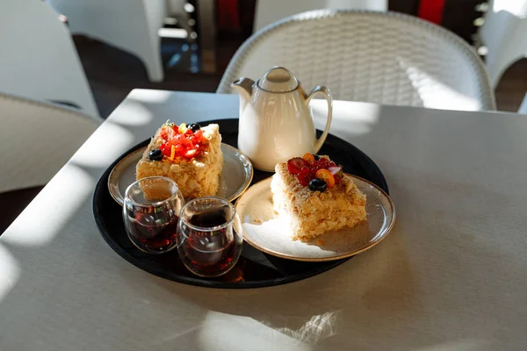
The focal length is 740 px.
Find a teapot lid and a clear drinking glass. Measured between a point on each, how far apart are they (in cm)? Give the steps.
Teapot lid: pixel (278, 81), depth ~ 107.2 cm
Clear drinking glass: pixel (209, 236), depth ~ 88.6 cm
Difference across the image ~ 22.7 cm
Depth difference = 107.2 - 88.6 = 18.6 cm
Total distance = sqrt(difference across the image**2 + depth difference**2) = sqrt(22.7**2 + 18.6**2) = 29.3 cm
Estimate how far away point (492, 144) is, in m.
1.195
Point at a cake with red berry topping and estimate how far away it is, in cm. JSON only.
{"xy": [316, 196], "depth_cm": 96.3}
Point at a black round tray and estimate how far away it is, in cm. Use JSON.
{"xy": [251, 256], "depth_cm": 95.7}
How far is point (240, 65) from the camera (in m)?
1.448
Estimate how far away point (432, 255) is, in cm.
96.9
